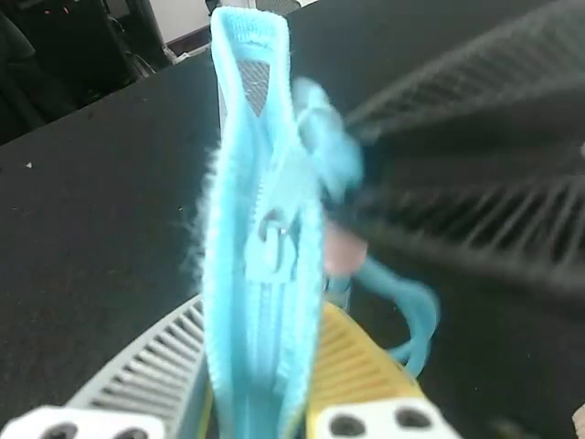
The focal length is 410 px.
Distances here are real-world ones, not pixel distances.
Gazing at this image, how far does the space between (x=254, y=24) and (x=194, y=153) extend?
26.7 cm

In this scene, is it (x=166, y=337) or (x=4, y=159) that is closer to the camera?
(x=166, y=337)

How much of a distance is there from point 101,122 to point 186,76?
9.6 cm

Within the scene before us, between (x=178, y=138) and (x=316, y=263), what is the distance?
0.320 m

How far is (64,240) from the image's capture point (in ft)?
1.112

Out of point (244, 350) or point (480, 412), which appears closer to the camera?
point (244, 350)

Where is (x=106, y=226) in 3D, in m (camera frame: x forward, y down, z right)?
(0.339, 0.009, -0.152)

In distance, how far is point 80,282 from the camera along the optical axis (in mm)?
316

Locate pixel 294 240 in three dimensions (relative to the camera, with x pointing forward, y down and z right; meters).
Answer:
(0.088, 0.005, 0.001)

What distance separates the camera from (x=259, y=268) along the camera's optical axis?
8.8 centimetres

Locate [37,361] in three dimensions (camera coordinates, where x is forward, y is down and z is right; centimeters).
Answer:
(28.8, 10.2, -17.7)

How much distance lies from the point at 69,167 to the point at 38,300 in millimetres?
130

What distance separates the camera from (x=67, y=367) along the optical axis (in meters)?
0.284

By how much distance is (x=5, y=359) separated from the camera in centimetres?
29.1

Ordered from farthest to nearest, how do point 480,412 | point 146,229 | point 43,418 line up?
point 146,229
point 480,412
point 43,418

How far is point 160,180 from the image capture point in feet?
1.164

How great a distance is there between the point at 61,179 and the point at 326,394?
369mm

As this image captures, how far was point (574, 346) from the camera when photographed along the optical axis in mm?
248

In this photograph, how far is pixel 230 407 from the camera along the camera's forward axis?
90 millimetres

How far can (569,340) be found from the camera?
250 mm

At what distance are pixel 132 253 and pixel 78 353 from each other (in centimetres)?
7.8

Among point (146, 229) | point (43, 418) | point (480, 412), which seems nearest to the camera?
point (43, 418)
